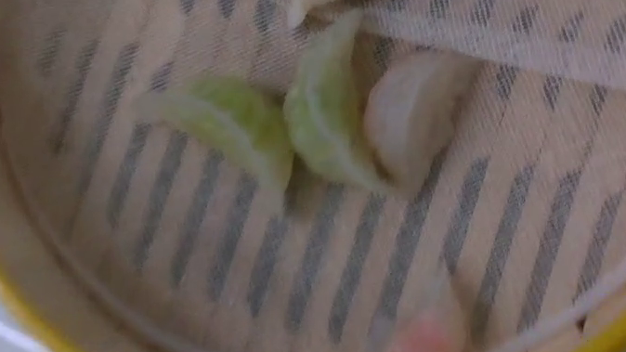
Guess how far the spot at (163, 261) is from the lens.
Answer:
Its depth is about 261 mm.
Please tell me the depth of the spot at (608, 192) as seen from the camera.
Answer:
232 mm, roughly.
What's the depth of the spot at (516, 174) in this frame?
Answer:
About 240 mm from the camera.
